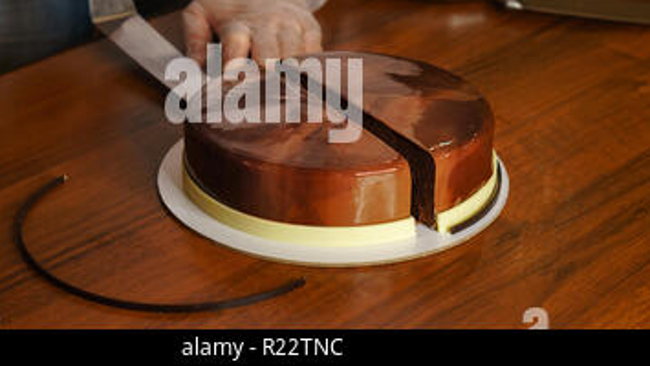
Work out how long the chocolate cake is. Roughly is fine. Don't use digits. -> Eighteen centimetres
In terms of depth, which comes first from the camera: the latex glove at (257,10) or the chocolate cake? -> The chocolate cake
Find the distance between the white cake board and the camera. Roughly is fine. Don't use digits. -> Eighty-eight centimetres
